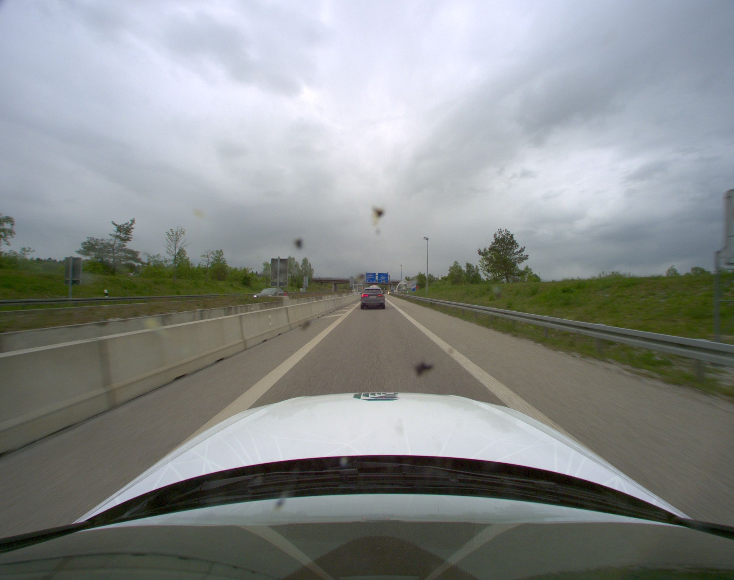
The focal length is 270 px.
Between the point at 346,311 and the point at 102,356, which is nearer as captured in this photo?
the point at 102,356

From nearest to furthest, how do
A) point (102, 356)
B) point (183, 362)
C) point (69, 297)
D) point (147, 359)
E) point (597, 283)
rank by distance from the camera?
point (102, 356), point (147, 359), point (183, 362), point (597, 283), point (69, 297)

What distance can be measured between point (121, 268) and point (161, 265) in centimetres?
933

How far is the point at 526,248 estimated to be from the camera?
3517 cm

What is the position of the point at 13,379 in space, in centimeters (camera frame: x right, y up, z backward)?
(-350, -87, -268)

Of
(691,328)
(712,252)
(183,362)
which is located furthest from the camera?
(691,328)

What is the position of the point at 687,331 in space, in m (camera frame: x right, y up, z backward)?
(9.36, -1.25, -8.14)

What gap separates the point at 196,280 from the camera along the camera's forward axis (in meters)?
46.2

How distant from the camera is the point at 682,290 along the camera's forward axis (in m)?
11.0

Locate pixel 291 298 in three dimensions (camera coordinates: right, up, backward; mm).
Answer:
(-6764, -791, -23034)

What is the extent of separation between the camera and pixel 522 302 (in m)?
18.6

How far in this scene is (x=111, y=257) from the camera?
3434 centimetres

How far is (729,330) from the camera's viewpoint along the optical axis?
24.1 feet

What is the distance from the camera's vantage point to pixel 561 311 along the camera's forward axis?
13.9 meters

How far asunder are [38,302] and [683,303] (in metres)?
31.3

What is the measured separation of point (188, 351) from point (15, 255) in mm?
36406

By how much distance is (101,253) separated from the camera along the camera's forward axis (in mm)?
33999

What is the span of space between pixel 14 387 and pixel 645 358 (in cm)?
1139

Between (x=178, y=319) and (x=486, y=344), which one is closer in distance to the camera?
(x=486, y=344)

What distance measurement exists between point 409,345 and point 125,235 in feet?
150

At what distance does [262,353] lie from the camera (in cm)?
667

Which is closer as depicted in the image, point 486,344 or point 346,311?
point 486,344

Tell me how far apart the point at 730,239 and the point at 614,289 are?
9.64 meters
